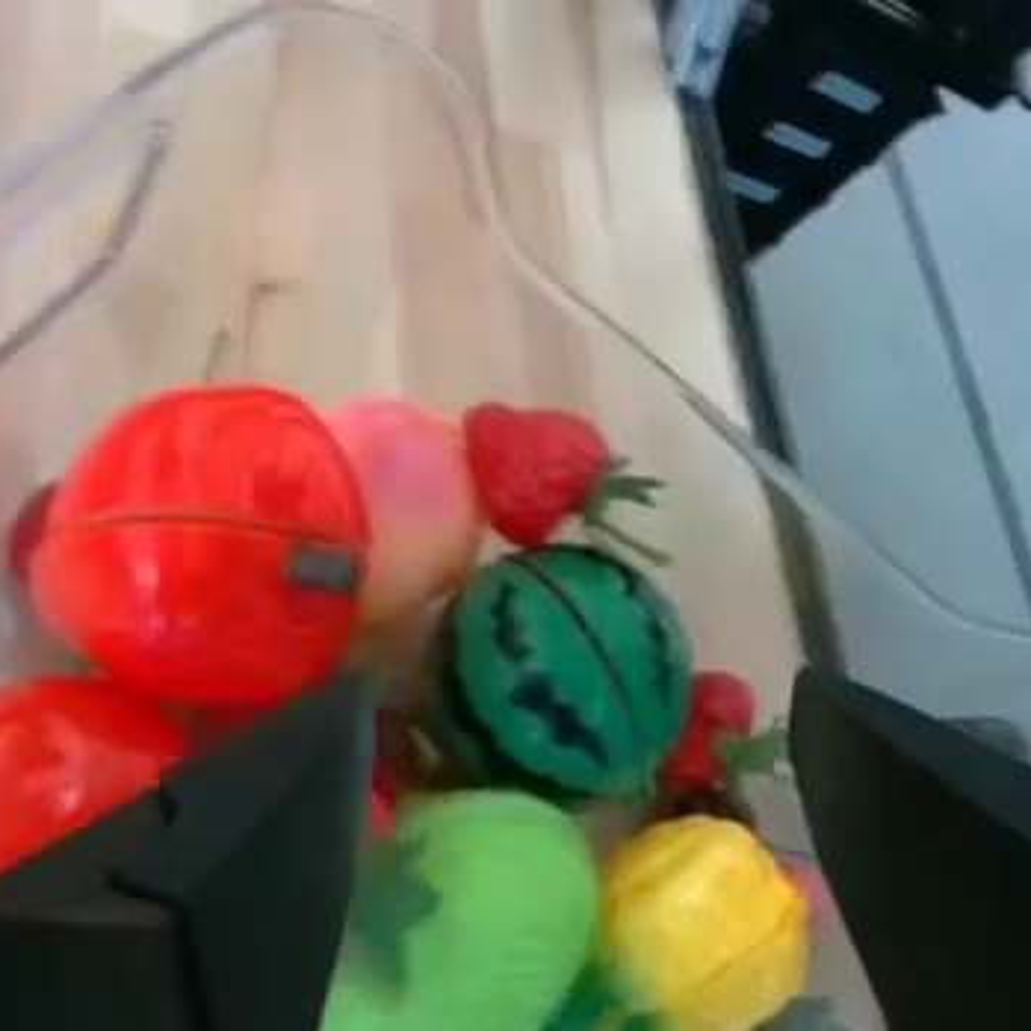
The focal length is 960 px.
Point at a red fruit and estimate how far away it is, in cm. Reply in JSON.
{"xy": [60, 742], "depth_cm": 15.6}
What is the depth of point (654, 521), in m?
0.310
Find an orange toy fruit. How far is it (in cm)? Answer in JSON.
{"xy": [199, 559], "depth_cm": 15.7}
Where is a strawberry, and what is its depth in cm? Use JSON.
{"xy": [553, 477], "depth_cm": 20.9}
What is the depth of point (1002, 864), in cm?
6.8
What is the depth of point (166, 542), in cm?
15.6
